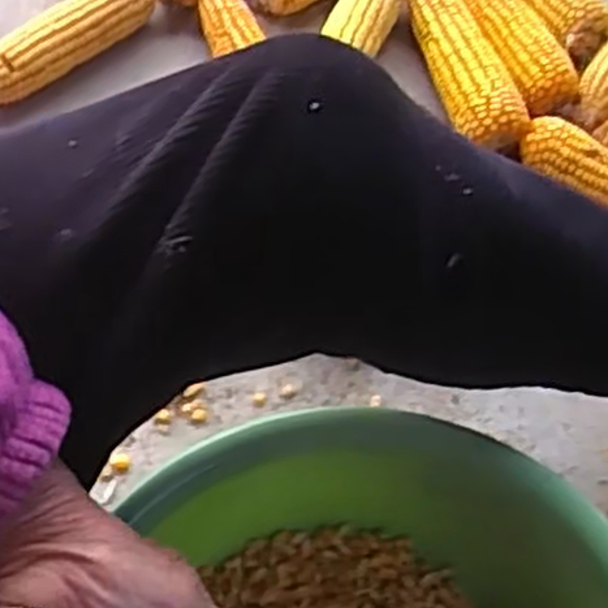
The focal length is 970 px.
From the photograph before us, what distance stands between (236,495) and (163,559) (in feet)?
0.575

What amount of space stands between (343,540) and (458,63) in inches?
14.61

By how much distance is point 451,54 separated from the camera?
0.754 m

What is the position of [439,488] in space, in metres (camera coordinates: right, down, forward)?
(0.080, 0.110, 0.581)

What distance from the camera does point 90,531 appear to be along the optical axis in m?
0.379

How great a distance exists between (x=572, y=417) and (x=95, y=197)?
43.8 centimetres

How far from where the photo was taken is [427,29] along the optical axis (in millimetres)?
776

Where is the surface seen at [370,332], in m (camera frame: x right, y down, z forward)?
(0.031, 0.014, 0.463)

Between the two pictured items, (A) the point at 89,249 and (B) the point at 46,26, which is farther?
(B) the point at 46,26

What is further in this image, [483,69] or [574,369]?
[483,69]

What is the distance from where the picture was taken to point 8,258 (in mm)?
371

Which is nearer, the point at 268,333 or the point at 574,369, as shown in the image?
the point at 268,333

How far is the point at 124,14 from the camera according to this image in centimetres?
75.5

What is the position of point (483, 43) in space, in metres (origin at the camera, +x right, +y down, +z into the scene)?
(0.138, -0.201, 0.754)

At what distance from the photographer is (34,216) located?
14.59 inches

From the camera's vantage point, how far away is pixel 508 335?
1.699 ft

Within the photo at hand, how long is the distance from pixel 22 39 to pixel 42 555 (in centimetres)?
48.4

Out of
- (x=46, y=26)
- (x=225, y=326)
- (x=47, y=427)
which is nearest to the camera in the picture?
(x=47, y=427)

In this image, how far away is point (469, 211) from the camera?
42.6 cm

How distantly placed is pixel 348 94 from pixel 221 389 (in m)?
0.341

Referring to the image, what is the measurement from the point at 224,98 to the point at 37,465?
0.157 meters

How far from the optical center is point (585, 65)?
0.791 m

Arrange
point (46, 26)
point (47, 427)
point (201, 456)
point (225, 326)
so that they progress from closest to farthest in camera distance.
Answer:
point (47, 427)
point (225, 326)
point (201, 456)
point (46, 26)
